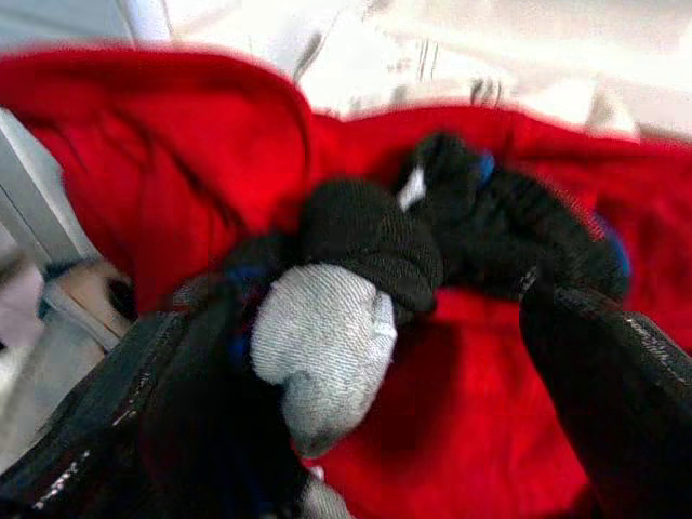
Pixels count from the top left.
1. Is it the red garment or the grey-and-black sock that's closer to the camera?
the grey-and-black sock
2. Tell me if the grey-and-black sock is wider than 1 centimeter.
yes
3. Determine the distance from the grey-and-black sock to the red garment.
about 9.0 centimeters
